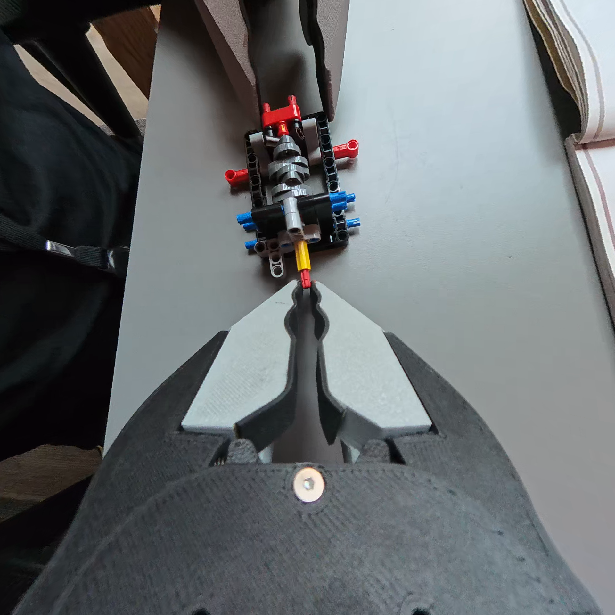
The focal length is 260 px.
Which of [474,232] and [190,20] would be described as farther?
[190,20]

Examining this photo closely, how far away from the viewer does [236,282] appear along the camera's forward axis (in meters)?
0.167

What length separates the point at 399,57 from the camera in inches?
6.90

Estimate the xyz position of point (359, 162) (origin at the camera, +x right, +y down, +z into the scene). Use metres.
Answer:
(0.034, -0.094, 0.168)

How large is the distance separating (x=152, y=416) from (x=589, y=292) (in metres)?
0.207

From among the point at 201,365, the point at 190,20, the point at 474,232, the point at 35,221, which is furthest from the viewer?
the point at 190,20

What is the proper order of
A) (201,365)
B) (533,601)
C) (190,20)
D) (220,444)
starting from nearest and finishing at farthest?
1. (533,601)
2. (220,444)
3. (201,365)
4. (190,20)

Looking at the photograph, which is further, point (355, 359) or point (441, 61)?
point (441, 61)

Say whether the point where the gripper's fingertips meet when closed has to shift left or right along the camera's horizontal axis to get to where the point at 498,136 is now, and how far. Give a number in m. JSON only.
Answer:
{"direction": "right", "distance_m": 0.117}

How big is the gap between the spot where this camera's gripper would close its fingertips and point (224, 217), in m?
0.076

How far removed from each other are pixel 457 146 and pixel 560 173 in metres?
0.059

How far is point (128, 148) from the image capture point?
0.294m

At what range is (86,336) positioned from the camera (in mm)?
199

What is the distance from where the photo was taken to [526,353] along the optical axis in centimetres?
13.8

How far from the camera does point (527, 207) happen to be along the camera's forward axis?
149mm

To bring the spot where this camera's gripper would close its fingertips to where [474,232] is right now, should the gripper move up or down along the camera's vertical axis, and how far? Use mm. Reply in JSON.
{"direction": "up", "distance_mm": 30}

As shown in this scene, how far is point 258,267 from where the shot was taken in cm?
16.6

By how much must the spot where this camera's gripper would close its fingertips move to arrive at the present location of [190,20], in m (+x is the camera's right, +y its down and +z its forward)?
(-0.093, -0.215, 0.053)

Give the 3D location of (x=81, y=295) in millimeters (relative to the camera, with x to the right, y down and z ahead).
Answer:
(-171, -9, 196)

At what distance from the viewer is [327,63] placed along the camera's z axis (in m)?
0.145

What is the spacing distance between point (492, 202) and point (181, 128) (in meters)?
0.218

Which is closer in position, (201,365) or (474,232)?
(201,365)

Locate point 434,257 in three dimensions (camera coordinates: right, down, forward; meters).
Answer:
(0.075, -0.030, 0.152)

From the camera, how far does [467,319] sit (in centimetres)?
14.4

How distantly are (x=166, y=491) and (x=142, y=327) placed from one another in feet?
0.488

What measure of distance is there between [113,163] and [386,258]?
0.257m

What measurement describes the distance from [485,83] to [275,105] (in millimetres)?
137
